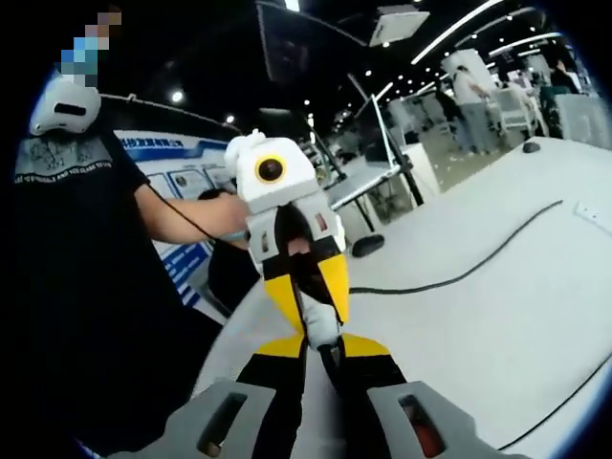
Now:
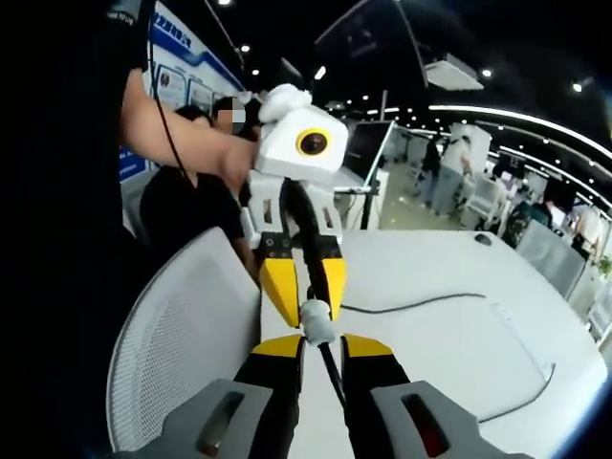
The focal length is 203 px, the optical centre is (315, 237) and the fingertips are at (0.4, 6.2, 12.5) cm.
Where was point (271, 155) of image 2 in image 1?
[248, 197]
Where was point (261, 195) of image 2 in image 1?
[258, 231]
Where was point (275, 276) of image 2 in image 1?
[275, 294]
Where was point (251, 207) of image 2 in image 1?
[251, 244]
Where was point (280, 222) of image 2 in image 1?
[276, 246]
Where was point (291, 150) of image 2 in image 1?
[259, 185]
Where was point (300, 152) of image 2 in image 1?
[266, 182]
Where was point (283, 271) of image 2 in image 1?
[281, 287]
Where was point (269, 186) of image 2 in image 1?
[265, 221]
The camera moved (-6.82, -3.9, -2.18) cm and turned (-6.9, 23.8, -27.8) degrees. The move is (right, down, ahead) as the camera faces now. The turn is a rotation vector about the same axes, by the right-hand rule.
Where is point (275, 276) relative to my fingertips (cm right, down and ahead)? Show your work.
Match in image 1: (275, 294)
Lens distortion: small
Without the rotation = (275, 294) rotated by (6.9, -23.8, 27.8) degrees = (156, 226)
Disparity in x = 156 - 275 = -119 px
Pixels from centre = 156 - 315 = -159 px
Depth = (focal length * move right - pixels from centre * move ahead) / disparity = (203 * (-6.82) - (-159) * (-2.18)) / (-119) = (-1384.46 - 346.62) / (-119) = -1731.08 / (-119) = 14.5 cm
Right of the camera = (x - centre x) * depth / focal length = (275 - 315) * 14.5 / 203 = -2.9 cm
Down from the camera = (y - centre y) * depth / focal length = (276 - 237) * 14.5 / 203 = 2.8 cm
From the fingertips = (right, down, depth) - fingertips = (-2.9, 2.8, 14.5) - (0.4, 6.2, 12.5) = (-3.3, -3.4, 2.0) cm
Is that point where the fingertips would close? no
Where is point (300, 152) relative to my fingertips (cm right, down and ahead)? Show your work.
Match in image 1: (266, 182)
Lens distortion: small
Without the rotation = (266, 182) rotated by (6.9, -23.8, 27.8) degrees = (208, 98)
Disparity in x = 208 - 300 = -92 px
Pixels from centre = 208 - 315 = -107 px
Depth = (focal length * move right - pixels from centre * move ahead) / disparity = (203 * (-6.82) - (-107) * (-2.18)) / (-92) = (-1384.46 - 233.26) / (-92) = -1617.72 / (-92) = 17.6 cm
Right of the camera ~ -1.3 cm
Down from the camera ~ -7.9 cm
From the fingertips = (right, down, depth) - fingertips = (-1.3, -7.9, 17.6) - (0.4, 6.2, 12.5) = (-1.7, -14.1, 5.1) cm
Is that point where the fingertips would close? no
